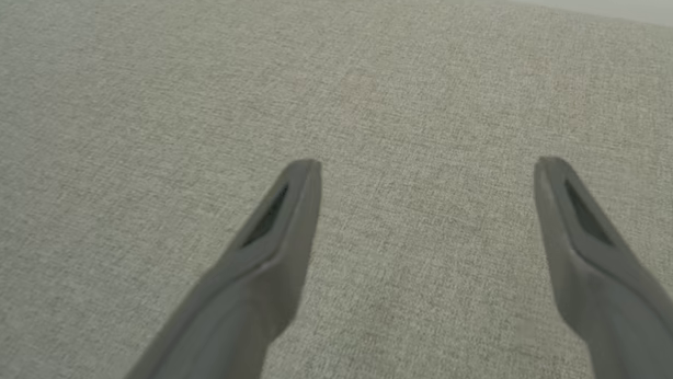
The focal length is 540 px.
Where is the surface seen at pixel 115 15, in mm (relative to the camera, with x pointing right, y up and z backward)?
(-118, 95, -307)

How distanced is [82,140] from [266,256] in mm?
187

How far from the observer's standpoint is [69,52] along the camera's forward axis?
28.8 centimetres

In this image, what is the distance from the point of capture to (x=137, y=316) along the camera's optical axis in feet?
0.637

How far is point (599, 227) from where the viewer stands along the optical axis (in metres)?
0.084

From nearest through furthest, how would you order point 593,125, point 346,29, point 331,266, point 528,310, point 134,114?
point 528,310, point 331,266, point 593,125, point 134,114, point 346,29

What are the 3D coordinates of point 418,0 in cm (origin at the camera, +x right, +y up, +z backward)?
(4.6, 10.9, -29.7)

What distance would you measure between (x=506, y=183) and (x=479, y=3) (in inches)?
5.52

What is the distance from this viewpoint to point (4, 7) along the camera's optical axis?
1.066 feet

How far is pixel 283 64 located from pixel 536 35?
133mm

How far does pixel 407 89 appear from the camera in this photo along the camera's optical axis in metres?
0.242

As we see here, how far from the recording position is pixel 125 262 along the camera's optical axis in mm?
206

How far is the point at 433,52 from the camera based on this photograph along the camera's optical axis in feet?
0.854

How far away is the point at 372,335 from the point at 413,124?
0.092 metres

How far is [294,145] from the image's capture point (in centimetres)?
22.8

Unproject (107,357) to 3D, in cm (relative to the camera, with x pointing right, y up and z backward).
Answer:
(-6.8, -5.0, -18.7)

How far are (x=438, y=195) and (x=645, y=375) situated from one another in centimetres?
14.1

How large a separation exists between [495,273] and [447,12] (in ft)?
0.547

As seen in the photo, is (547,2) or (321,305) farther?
(547,2)

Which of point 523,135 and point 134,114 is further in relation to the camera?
point 134,114

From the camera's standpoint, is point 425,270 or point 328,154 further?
point 328,154

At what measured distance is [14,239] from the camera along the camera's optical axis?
22.0cm

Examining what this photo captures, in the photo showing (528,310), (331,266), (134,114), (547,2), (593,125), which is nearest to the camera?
(528,310)
